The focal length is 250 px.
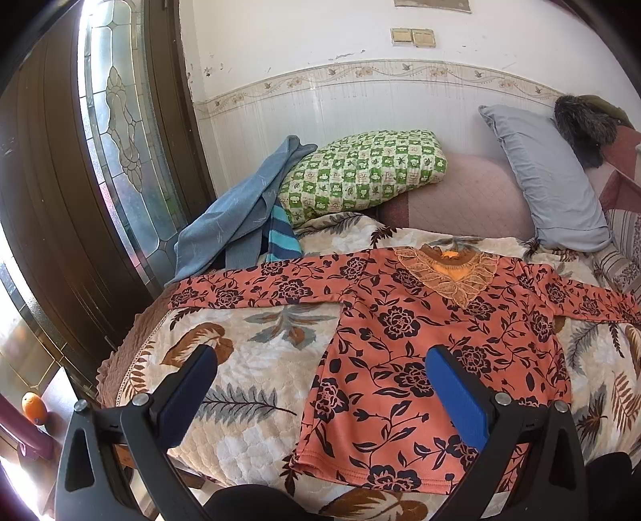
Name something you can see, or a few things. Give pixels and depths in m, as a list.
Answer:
- leaf-print blanket [256, 384]: 0.354 m

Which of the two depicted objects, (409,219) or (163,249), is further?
(163,249)

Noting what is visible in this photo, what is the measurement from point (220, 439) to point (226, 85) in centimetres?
136.3

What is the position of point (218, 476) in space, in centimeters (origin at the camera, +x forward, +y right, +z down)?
(24.9, -14.9, 29.6)

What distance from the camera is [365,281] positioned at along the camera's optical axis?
0.511m

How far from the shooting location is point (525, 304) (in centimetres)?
38.6

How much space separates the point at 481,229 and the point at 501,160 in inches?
13.27

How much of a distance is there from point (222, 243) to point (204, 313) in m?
0.203

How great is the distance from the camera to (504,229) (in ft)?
2.024

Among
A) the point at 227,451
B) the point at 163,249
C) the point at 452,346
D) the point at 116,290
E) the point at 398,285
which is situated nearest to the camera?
the point at 227,451

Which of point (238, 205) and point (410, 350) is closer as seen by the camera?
point (410, 350)

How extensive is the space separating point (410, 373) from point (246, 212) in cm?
53.8

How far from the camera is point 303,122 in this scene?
0.934m

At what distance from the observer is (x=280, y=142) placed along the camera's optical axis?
1027 mm

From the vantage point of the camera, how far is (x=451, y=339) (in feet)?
1.190

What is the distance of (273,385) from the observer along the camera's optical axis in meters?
0.346

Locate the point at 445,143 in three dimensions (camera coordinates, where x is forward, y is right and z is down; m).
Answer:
(0.799, 0.513, -0.539)

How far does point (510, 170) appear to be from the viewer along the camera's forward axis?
23.63 inches
